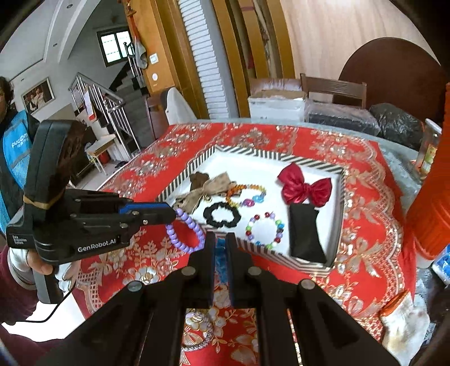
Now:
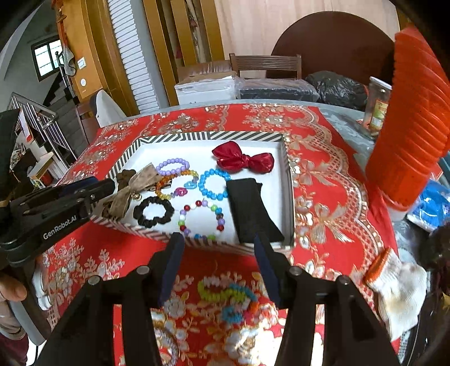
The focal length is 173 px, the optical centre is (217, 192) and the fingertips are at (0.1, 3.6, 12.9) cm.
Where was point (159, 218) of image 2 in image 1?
[226, 222]
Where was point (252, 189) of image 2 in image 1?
[310, 214]
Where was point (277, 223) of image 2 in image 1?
[323, 247]
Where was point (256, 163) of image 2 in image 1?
[317, 192]
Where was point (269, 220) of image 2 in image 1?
[318, 243]
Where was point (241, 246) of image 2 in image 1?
[292, 259]
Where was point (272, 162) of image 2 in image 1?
[330, 192]
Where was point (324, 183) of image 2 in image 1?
[369, 220]
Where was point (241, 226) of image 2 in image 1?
[297, 243]
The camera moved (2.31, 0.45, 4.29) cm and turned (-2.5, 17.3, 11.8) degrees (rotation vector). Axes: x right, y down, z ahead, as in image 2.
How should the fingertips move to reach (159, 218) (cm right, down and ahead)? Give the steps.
In image 1: (226, 222)
Lens distortion: too large to triangulate
Depth ≈ 23.9 cm
Right of the camera ≈ -8.5 cm
Down from the camera ≈ 3.8 cm
Offset = (right, down, depth) - fingertips = (-8.5, 3.8, 23.9) - (0.1, 3.6, 12.9) = (-8.6, 0.2, 11.0) cm
Would closing now pinch that exact spot? no
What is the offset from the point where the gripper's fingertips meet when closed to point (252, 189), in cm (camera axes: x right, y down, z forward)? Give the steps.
In image 1: (310, 214)
Lens distortion: too large to triangulate
Depth ≈ 21.9 cm
Right of the camera = (x - centre x) * depth / focal length = (252 - 217) * 21.9 / 173 = 4.4 cm
Down from the camera = (y - centre y) * depth / focal length = (189 - 192) * 21.9 / 173 = -0.4 cm
Offset = (right, down, depth) - fingertips = (4.4, -0.4, 21.9) - (0.1, 3.6, 12.9) = (4.3, -4.0, 9.0) cm
Would closing now pinch that exact spot? no
